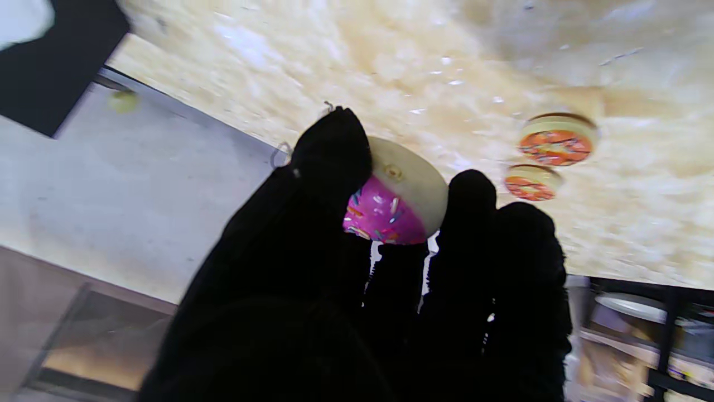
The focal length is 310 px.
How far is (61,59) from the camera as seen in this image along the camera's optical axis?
26.8cm

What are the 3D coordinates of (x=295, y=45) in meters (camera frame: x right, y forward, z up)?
(-0.048, 0.254, 0.134)

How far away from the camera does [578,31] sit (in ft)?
0.498

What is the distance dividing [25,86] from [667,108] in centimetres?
46.0

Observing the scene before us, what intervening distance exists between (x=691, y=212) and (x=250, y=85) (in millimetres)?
442

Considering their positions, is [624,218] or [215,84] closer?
[624,218]

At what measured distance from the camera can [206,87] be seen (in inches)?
16.41

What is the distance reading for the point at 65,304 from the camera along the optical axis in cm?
43.8

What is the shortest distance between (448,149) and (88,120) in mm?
598

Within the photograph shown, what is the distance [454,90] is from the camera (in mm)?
227

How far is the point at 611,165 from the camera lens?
0.771ft

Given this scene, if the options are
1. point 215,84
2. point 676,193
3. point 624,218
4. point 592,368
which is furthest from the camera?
point 592,368

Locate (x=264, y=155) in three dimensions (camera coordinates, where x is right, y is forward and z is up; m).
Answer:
(-0.177, 0.601, 0.099)

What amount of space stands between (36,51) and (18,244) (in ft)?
1.150

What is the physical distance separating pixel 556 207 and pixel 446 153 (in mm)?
140

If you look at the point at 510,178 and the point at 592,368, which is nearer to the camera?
the point at 510,178

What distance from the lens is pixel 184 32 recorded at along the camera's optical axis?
1.002 ft

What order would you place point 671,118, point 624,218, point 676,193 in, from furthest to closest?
point 624,218
point 676,193
point 671,118

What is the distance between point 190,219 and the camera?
537 mm

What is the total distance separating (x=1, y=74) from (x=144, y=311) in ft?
1.245

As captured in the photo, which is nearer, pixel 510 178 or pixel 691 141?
pixel 691 141

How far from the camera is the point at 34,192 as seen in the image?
0.462 metres

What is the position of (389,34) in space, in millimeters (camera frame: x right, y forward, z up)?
(23, 203, 114)
